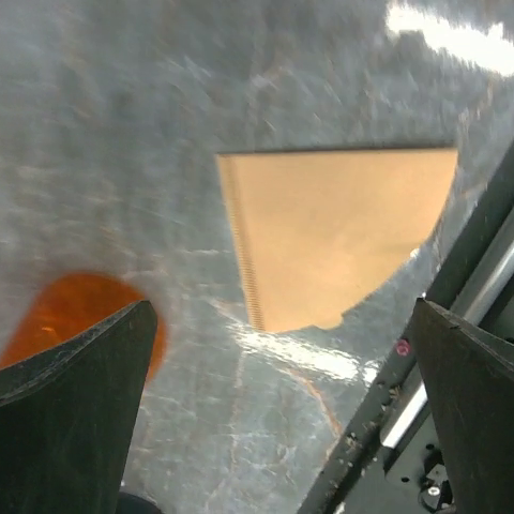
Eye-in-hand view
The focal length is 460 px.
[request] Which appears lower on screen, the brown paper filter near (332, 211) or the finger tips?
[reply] the finger tips
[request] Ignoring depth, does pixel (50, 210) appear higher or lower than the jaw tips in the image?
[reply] higher
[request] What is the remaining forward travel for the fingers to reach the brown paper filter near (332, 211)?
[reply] 9.4 cm
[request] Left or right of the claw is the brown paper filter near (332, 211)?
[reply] right
